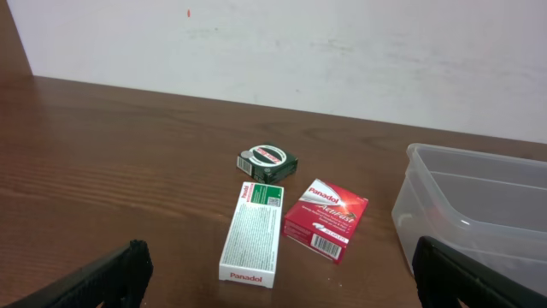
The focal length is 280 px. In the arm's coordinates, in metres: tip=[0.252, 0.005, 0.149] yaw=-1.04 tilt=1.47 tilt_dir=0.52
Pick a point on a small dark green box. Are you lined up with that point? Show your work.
Small dark green box: at (267, 162)
Spot straight below the gripper: below the picture
Gap right in the picture ≈ 0.006 m
Gap up in the picture ≈ 0.256 m
Picture right, in the arm's axes = (cos(yaw), sin(yaw)) = (cos(-1.04), sin(-1.04)) = (0.506, -0.862)
Picture up, in the arm's axes = (-sin(yaw), cos(yaw)) = (0.862, 0.506)
Move = gap right * picture right + gap up * picture up = 0.006 * (0.506, -0.862) + 0.256 * (0.862, 0.506) = (0.224, 0.124) m
New position = tip + move = (0.252, 0.005) + (0.224, 0.124) = (0.476, 0.129) m
Length of the move = sqrt(0.224^2 + 0.124^2) = 0.256 m
Lined up (within 0.02 m)? 0.256 >= 0.02, so no
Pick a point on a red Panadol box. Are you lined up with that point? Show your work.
Red Panadol box: at (323, 216)
Spot straight below the gripper: below the picture
Gap right in the picture ≈ 0.071 m
Gap up in the picture ≈ 0.158 m
Picture right, in the arm's axes = (cos(yaw), sin(yaw)) = (cos(-1.04), sin(-1.04)) = (0.506, -0.862)
Picture up, in the arm's axes = (-sin(yaw), cos(yaw)) = (0.862, 0.506)
Move = gap right * picture right + gap up * picture up = 0.071 * (0.506, -0.862) + 0.158 * (0.862, 0.506) = (0.172, 0.019) m
New position = tip + move = (0.252, 0.005) + (0.172, 0.019) = (0.424, 0.024) m
Length of the move = sqrt(0.172^2 + 0.019^2) = 0.173 m
Lined up (within 0.02 m)? 0.173 >= 0.02, so no
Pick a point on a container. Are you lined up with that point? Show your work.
Container: at (472, 202)
Spot straight below the gripper: below the picture
Gap right in the picture ≈ 0.272 m
Gap up in the picture ≈ 0.206 m
Picture right, in the arm's axes = (cos(yaw), sin(yaw)) = (cos(-1.04), sin(-1.04)) = (0.506, -0.862)
Picture up, in the arm's axes = (-sin(yaw), cos(yaw)) = (0.862, 0.506)
Move = gap right * picture right + gap up * picture up = 0.272 * (0.506, -0.862) + 0.206 * (0.862, 0.506) = (0.315, -0.130) m
New position = tip + move = (0.252, 0.005) + (0.315, -0.130) = (0.567, -0.125) m
Length of the move = sqrt(0.315^2 + (-0.130)^2) = 0.341 m
Lined up (within 0.02 m)? 0.341 >= 0.02, so no
